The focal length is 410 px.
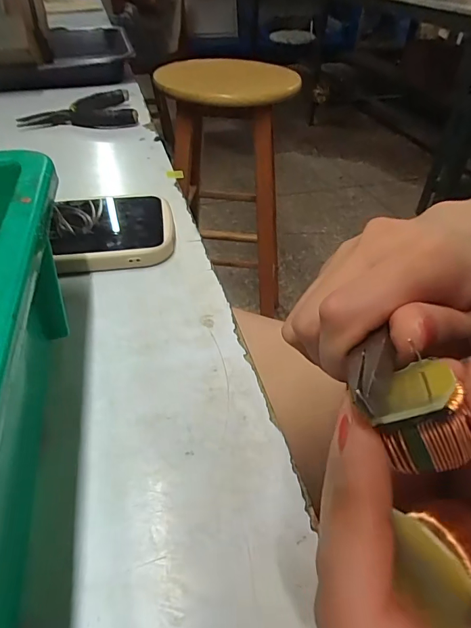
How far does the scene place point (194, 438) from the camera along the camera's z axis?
175 mm

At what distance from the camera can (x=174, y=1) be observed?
1.742 metres

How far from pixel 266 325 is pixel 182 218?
0.142 m

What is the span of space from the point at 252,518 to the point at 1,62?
611mm

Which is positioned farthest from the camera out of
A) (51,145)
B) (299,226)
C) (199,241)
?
(299,226)

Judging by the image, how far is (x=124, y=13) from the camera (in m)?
1.819

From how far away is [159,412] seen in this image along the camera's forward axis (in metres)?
0.184

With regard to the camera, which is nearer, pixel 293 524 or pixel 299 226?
pixel 293 524

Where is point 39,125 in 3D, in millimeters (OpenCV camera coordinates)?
(-213, -205, 447)

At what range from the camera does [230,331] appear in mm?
222

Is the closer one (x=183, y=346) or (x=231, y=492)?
(x=231, y=492)

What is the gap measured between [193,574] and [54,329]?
0.404 feet

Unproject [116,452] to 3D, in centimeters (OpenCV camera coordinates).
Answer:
(-4.9, 5.7, 17.0)

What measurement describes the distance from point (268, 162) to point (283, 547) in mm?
861

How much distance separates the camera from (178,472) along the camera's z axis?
0.164m

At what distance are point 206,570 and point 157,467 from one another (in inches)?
1.64

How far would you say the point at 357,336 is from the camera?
5.43 inches

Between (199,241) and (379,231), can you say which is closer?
(379,231)

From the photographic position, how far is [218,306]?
0.237 m

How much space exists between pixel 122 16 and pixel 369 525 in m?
2.279

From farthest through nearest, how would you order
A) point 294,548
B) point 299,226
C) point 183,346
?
point 299,226
point 183,346
point 294,548

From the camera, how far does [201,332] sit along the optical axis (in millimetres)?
222

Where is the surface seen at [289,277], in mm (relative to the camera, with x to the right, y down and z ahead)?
(189, -127, 1443)
